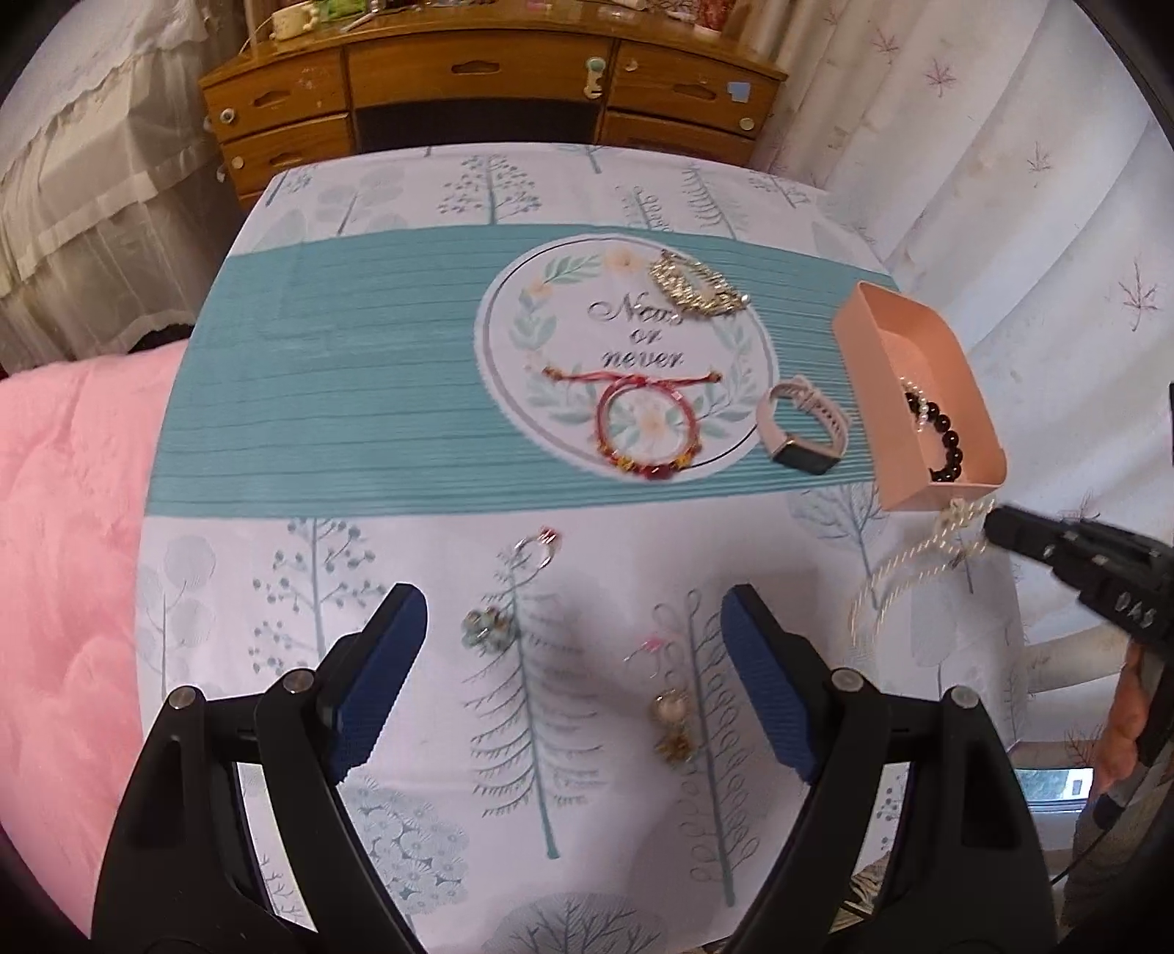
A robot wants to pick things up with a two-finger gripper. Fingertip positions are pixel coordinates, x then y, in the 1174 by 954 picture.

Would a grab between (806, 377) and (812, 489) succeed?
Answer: Yes

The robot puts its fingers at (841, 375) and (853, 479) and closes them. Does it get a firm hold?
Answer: No

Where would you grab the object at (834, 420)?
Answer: [[756, 381], [837, 481]]

